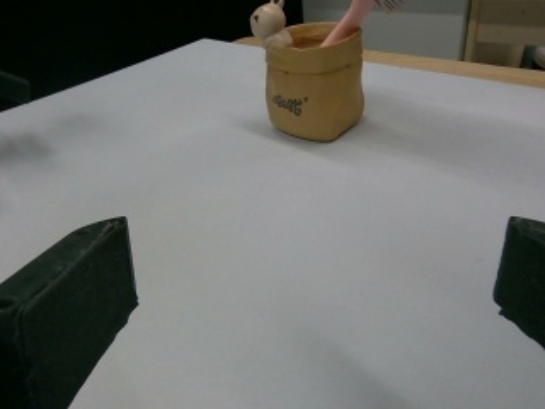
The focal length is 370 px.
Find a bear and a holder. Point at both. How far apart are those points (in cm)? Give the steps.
Bear: pixel (268, 19), depth ≈ 27.6 cm
Holder: pixel (315, 80), depth ≈ 27.5 cm
Gap in the image plane ≈ 5.8 cm
Depth gap = 27.6 − 27.5 = 0.1 cm
Distance = √(gap in the image plane² + depth gap²) = √(5.8² + 0.1²) = 5.8 cm
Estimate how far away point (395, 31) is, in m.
1.44
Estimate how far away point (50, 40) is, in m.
1.14
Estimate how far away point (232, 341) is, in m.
0.17
